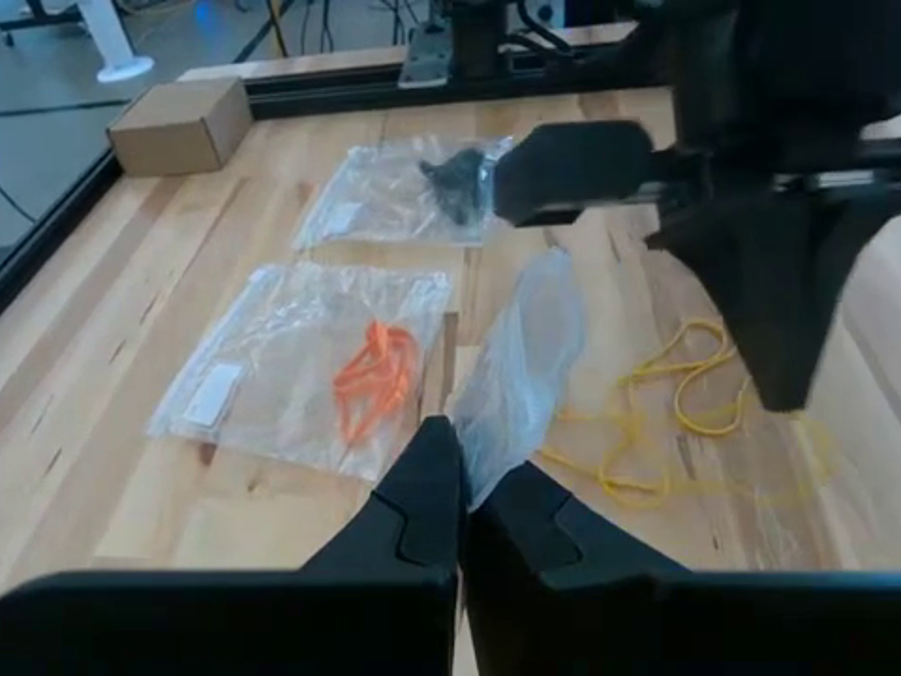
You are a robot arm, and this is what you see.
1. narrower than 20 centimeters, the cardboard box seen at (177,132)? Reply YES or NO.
YES.
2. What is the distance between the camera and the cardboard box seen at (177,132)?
Roughly 57.0 centimeters.
